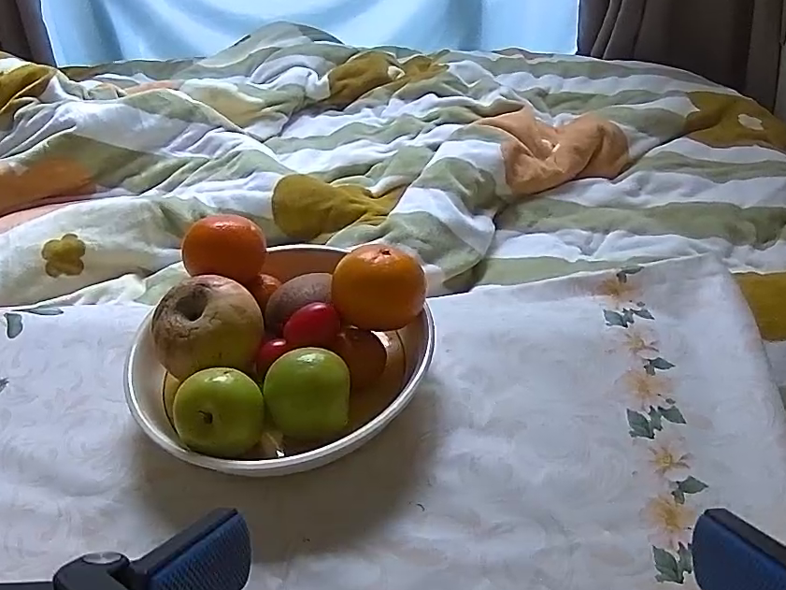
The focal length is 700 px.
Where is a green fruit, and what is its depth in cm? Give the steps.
Position in the image: (307, 385)
Edges: (264, 394), (350, 394)
Size in pixels = 350 - 264 = 86 px
True size ≈ 4.8 cm
Depth = focal length * true size / size in pixels = 700 * 4.8 / 86 = 39.1 cm
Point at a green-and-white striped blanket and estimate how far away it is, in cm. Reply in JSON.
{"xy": [22, 187], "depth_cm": 87.7}
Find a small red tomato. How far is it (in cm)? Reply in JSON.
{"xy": [313, 326], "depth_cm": 40.1}
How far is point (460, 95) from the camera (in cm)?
111.4
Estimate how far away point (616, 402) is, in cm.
42.5
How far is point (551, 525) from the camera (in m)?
0.363
